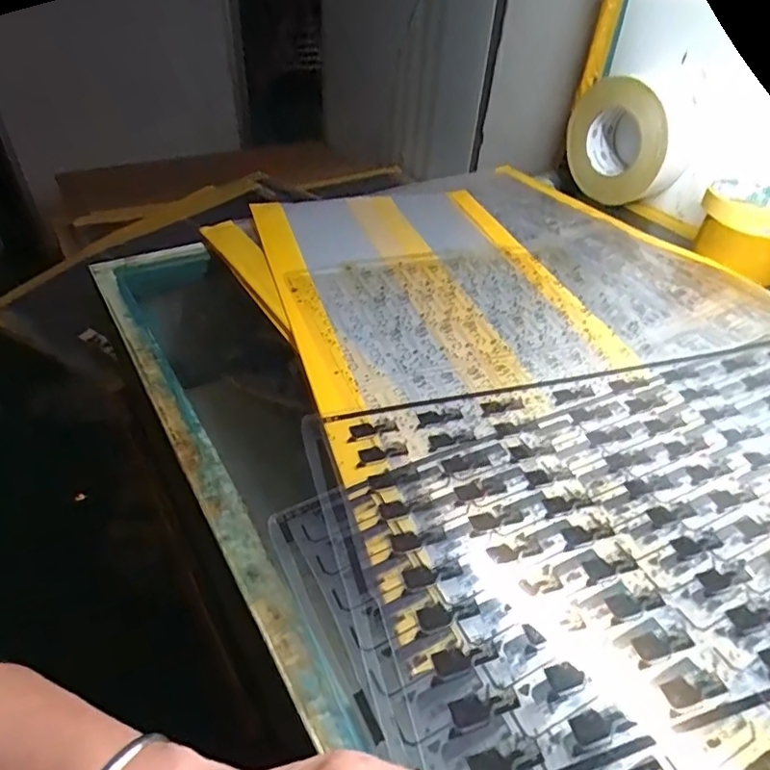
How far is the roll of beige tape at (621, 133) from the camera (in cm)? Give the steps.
Opposite edges: (627, 75), (627, 204)
Actual size: about 15.7 cm
Size in the image = 204 - 75 = 129 px
Focal length: about 570 px
Depth = focal length * actual size / size in the image = 570 * 15.7 / 129 = 69.4 cm
